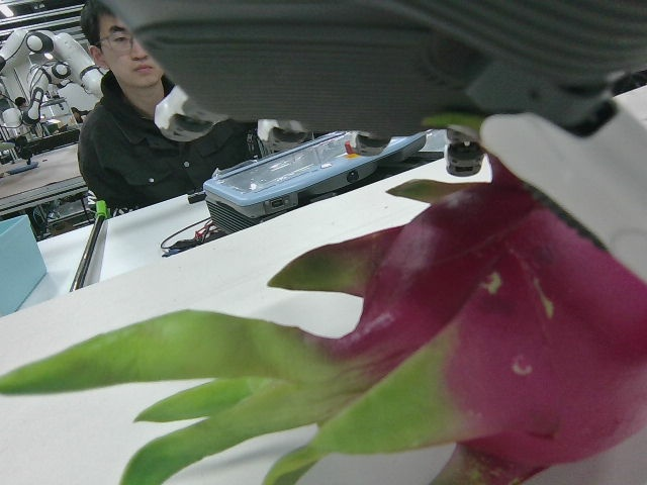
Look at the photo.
- lens-to-spot at x=238, y=85 distance: 8.5 cm
- lens-to-fruit at x=485, y=332 distance: 11.5 cm
- lens-to-spot at x=71, y=323 distance: 38.6 cm
- lens-to-spot at x=303, y=273 distance: 17.8 cm
